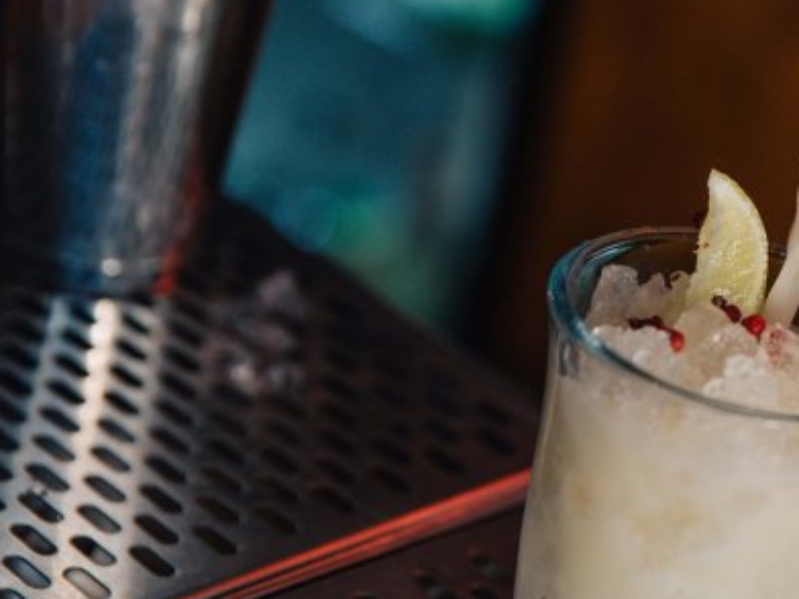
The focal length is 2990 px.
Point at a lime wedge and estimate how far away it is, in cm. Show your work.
Pixel: (730, 249)
Edges: (724, 174), (742, 312)
Span in pixels = √((742 - 724)² + (312 - 174)²) = 139 px
True span ≈ 3.2 cm
Depth = focal length · true span / span in pixels = 2990 · 3.2 / 139 = 68.8 cm
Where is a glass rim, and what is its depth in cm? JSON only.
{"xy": [677, 390], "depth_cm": 63.3}
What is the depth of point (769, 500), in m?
0.648
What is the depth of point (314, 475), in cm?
78.5
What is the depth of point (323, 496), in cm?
77.6
